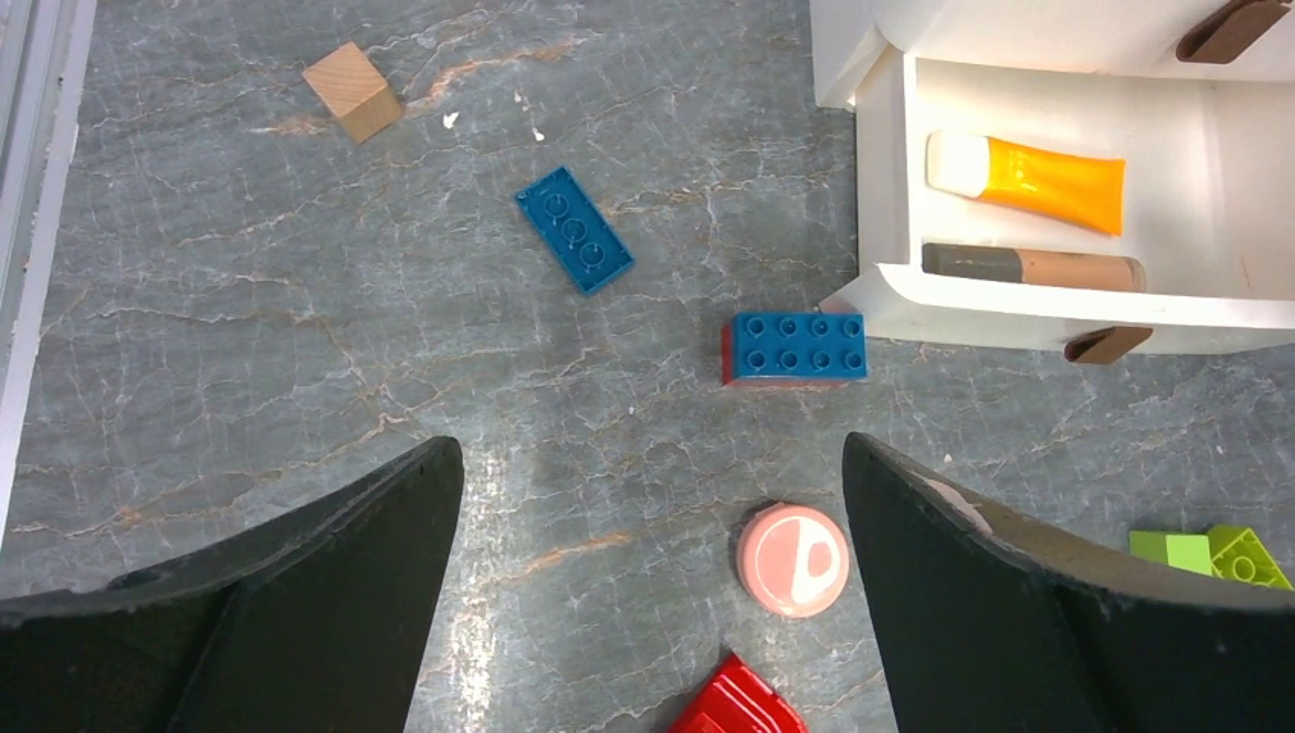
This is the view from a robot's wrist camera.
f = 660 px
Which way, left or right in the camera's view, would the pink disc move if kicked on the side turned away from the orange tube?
right
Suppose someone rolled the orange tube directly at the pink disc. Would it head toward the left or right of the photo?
left
